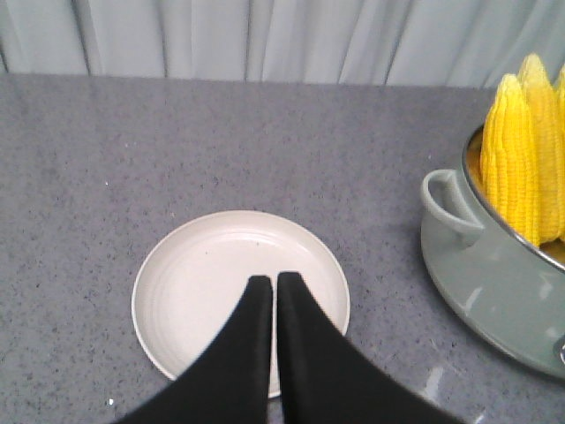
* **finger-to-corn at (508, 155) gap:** 34 cm
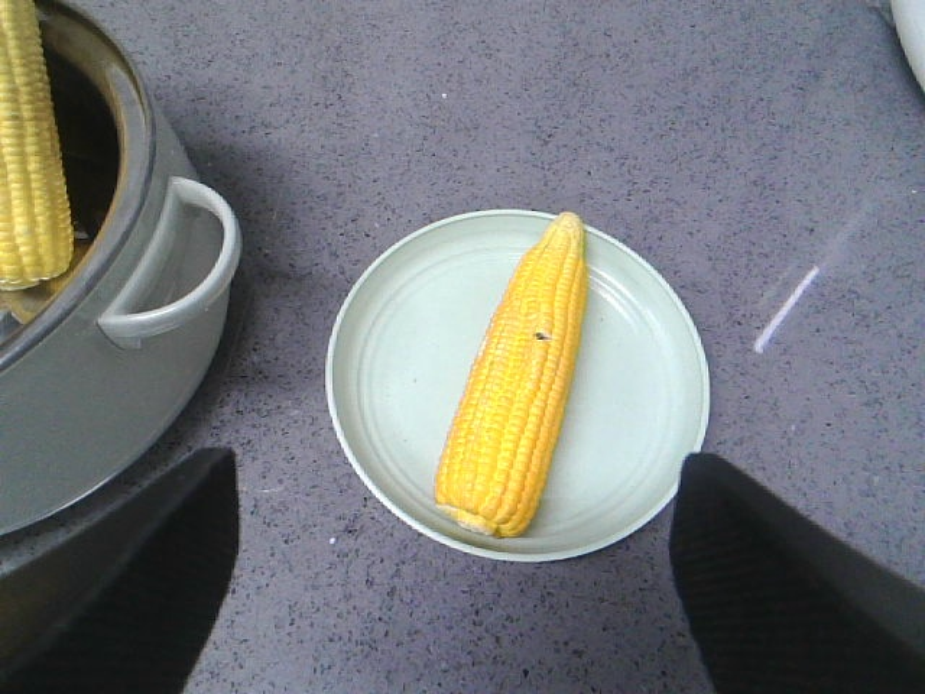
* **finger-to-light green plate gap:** 28 cm
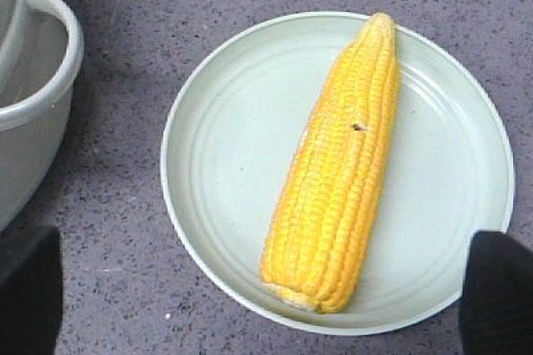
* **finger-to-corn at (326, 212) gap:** 21 cm
